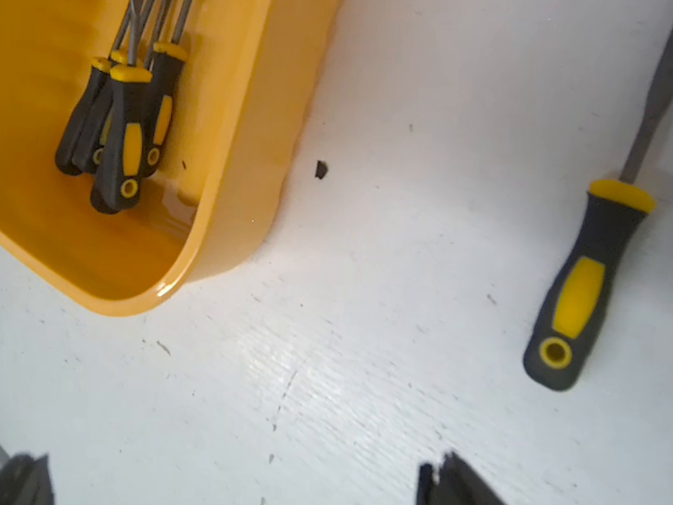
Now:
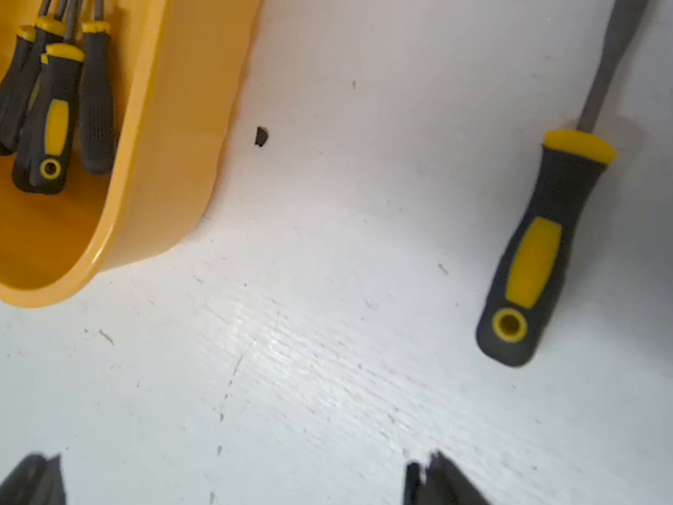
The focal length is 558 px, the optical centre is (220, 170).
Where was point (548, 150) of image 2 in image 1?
[594, 197]
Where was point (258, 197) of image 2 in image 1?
[317, 225]
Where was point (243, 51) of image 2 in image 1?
[308, 92]
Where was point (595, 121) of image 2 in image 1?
[637, 174]
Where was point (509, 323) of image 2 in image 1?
[554, 351]
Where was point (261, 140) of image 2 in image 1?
[321, 172]
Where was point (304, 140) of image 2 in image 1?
[362, 175]
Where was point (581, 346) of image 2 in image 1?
[620, 375]
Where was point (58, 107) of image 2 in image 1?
[133, 131]
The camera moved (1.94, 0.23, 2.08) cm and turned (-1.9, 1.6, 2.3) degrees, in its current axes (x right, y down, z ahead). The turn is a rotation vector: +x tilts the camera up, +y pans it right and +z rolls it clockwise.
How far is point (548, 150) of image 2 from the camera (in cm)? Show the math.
In image 1: (594, 197)
Lens distortion: small
Corrected for the turn = (594, 197) rotated by (1.9, -1.6, -2.3) degrees = (572, 164)
Shift in x = 572 - 548 = 24 px
Pixels from centre = 572 - 220 = 352 px
Depth = (focal length × move right - pixels from centre × move ahead) / shift = (558 × 1.94 - 352 × 2.08) / 24 = (1082.52 - 732.16) / 24 = 350.36 / 24 = 14.6 cm
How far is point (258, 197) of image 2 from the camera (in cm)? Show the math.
In image 1: (317, 225)
Lens distortion: small
Corrected for the turn = (317, 225) rotated by (1.9, -1.6, -2.3) degrees = (303, 203)
Shift in x = 303 - 258 = 45 px
Pixels from centre = 303 - 220 = 83 px
Depth = (focal length × move right - pixels from centre × move ahead) / shift = (558 × 1.94 - 83 × 2.08) / 45 = (1082.52 - 172.64) / 45 = 909.88 / 45 = 20.2 cm
